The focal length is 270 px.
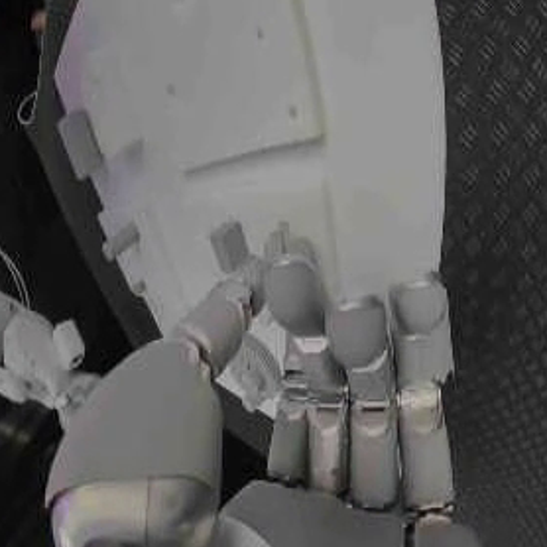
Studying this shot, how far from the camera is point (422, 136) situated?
91 millimetres

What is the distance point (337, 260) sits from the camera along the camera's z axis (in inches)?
5.37

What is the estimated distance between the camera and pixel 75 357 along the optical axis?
0.292 m

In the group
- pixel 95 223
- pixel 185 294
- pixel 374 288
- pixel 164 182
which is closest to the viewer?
pixel 374 288

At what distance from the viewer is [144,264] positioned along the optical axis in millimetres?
276

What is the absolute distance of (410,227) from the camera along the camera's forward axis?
4.26 inches

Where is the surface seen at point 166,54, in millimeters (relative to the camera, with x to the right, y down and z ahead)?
(-61, -108, 135)

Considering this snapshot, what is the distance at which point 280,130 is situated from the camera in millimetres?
116

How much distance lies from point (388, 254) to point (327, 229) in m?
0.031

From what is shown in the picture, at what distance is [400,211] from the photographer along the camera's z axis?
0.354 feet

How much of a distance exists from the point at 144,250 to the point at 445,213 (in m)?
0.259

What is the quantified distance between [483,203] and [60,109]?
483 millimetres

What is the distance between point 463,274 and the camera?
0.103 meters

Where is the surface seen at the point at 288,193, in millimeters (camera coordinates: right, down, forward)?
(7, -31, 130)

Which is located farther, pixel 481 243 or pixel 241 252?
pixel 241 252

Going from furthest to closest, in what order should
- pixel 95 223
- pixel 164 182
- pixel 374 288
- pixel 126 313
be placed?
1. pixel 126 313
2. pixel 95 223
3. pixel 164 182
4. pixel 374 288

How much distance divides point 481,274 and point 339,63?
0.302 ft

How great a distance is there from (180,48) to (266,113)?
2.56 inches

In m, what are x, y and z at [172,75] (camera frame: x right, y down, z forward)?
(-0.058, -0.097, 0.139)

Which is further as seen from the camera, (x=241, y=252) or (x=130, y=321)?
(x=130, y=321)

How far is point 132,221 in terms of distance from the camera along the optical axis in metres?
0.243

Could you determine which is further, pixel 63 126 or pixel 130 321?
pixel 130 321

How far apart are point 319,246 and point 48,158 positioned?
1.960ft
